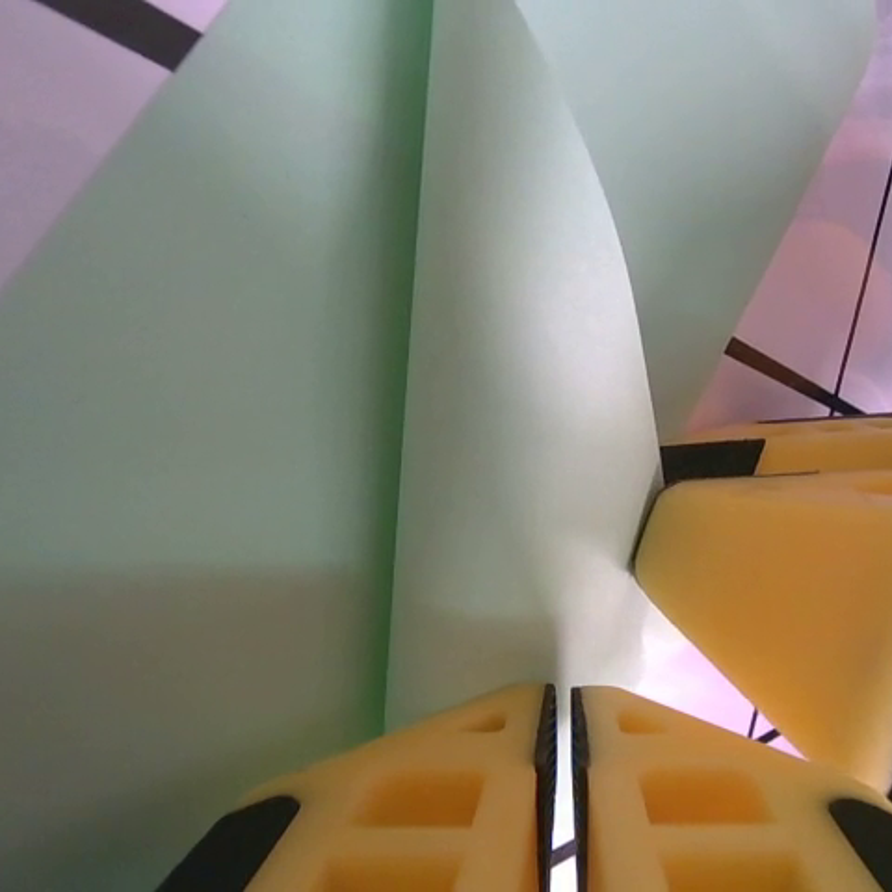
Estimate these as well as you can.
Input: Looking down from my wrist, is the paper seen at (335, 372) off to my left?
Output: yes
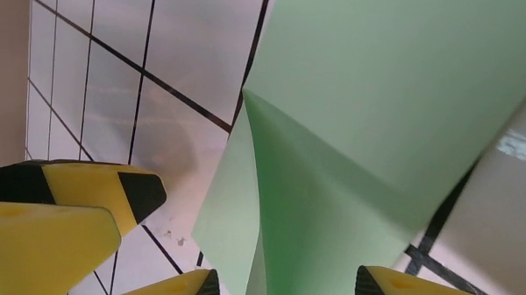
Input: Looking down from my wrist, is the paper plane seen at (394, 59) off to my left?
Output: no
